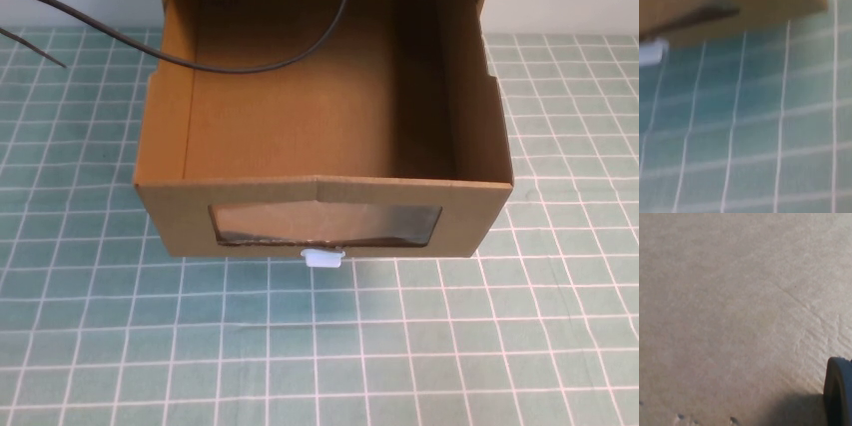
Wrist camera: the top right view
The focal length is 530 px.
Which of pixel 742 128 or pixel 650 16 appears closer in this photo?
pixel 650 16

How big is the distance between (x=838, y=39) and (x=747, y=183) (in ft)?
0.45

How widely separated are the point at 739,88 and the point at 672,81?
3.23 inches

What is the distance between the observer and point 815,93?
16.36 inches

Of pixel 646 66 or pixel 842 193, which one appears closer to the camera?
pixel 842 193

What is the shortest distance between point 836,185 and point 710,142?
127 mm

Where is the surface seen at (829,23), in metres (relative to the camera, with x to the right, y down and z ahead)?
(0.071, -0.071, 0.443)

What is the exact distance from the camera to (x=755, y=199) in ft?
1.31

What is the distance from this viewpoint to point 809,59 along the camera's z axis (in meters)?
0.44

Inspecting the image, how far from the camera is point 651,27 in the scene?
33.6 cm

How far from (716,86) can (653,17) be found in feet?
0.54

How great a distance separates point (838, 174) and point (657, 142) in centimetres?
18.4

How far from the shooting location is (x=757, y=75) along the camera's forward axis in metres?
0.46

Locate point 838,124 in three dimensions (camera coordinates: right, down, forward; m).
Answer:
(0.069, 0.014, 0.391)

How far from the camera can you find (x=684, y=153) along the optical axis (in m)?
0.46

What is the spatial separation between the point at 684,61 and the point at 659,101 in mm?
45

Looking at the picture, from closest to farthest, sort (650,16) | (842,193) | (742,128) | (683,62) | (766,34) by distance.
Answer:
1. (650,16)
2. (842,193)
3. (742,128)
4. (766,34)
5. (683,62)

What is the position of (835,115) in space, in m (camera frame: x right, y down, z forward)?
(0.068, 0.007, 0.395)

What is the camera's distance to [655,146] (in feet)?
1.59

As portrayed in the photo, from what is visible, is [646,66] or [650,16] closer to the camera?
[650,16]

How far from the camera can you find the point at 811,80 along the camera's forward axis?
0.42 metres

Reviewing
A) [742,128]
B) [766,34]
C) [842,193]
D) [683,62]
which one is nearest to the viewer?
[842,193]

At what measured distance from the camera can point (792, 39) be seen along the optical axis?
1.499 feet
